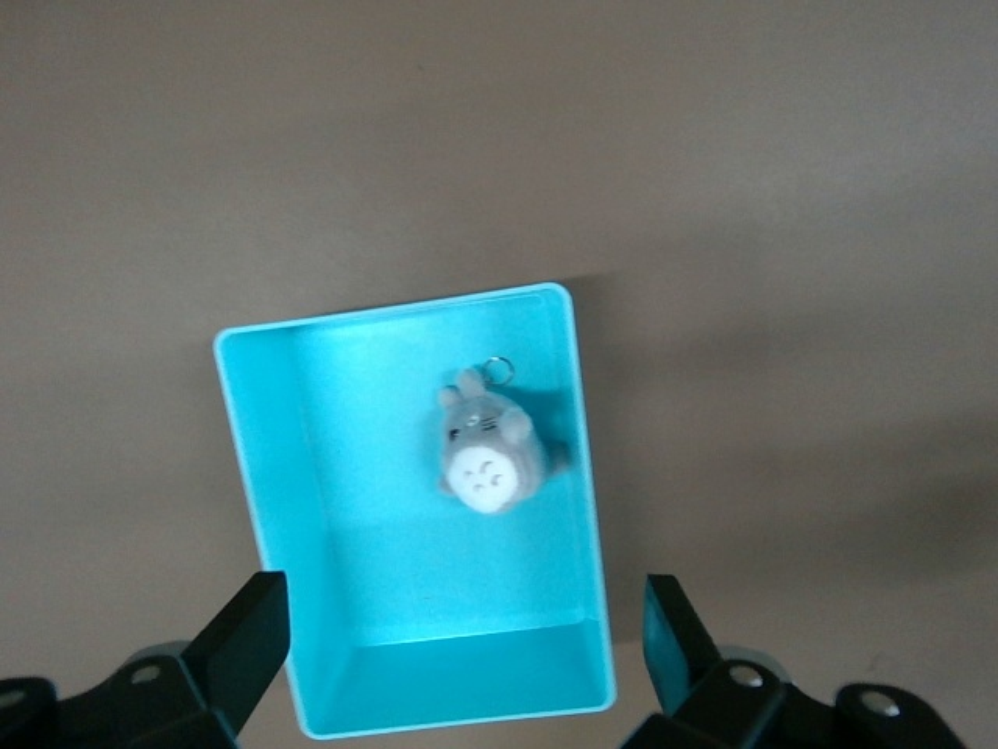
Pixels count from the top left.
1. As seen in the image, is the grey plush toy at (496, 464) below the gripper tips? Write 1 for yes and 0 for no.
0
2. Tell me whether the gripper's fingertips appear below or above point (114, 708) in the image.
above
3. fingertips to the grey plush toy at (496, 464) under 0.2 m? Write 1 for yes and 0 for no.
0
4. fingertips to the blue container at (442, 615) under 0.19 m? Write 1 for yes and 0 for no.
0
